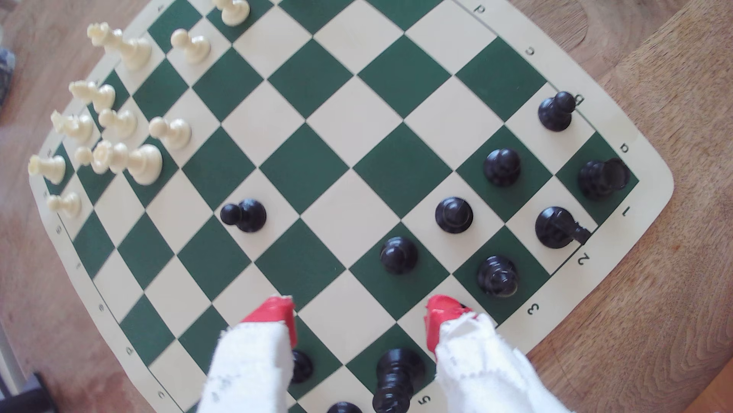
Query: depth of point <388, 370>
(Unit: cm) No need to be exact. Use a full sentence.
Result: From where the picture was taken, point <388, 370> is about 22 cm away.
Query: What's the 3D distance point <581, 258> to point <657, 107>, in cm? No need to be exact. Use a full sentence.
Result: Measured point to point, point <581, 258> and point <657, 107> are 10 cm apart.
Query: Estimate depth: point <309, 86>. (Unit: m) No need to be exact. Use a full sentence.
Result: The z-distance from the camera to point <309, 86> is 0.25 m.
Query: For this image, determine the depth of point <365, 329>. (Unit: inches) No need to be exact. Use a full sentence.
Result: Point <365, 329> appears at a camera distance of 9 in.
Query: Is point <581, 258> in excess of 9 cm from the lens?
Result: Yes
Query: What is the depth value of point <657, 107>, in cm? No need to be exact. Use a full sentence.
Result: The distance from the camera to point <657, 107> is 22 cm.
